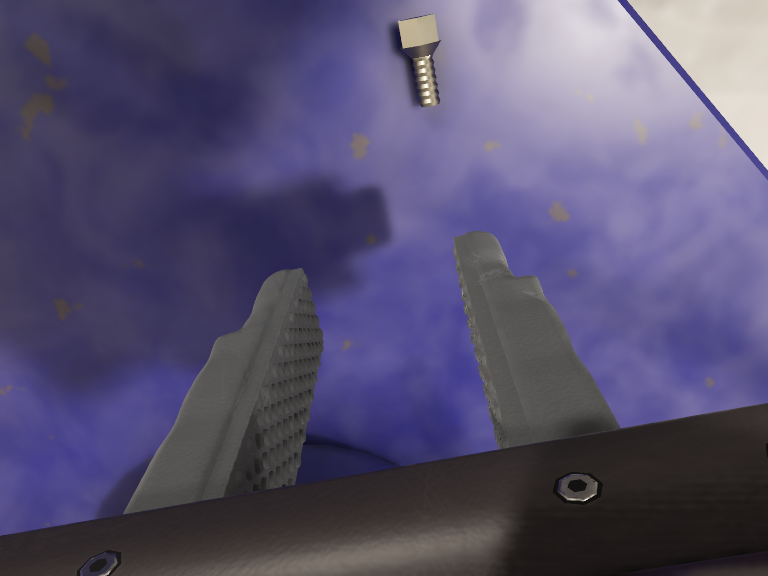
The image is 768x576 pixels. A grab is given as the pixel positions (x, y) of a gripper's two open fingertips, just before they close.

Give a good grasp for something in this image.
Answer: [[378, 73], [473, 46]]

